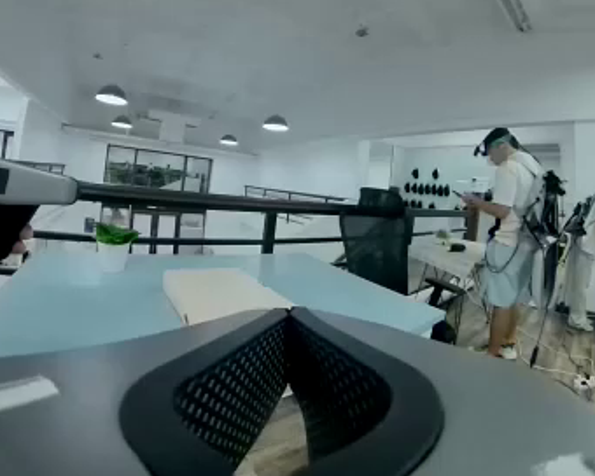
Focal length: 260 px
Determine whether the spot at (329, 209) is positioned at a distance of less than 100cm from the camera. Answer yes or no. No.
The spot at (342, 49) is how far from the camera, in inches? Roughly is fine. 141in.
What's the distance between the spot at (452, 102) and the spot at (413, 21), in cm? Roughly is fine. 126cm.
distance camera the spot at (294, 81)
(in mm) 4640mm.
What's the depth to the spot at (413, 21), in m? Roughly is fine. 2.64m.
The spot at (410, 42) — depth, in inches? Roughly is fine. 125in.
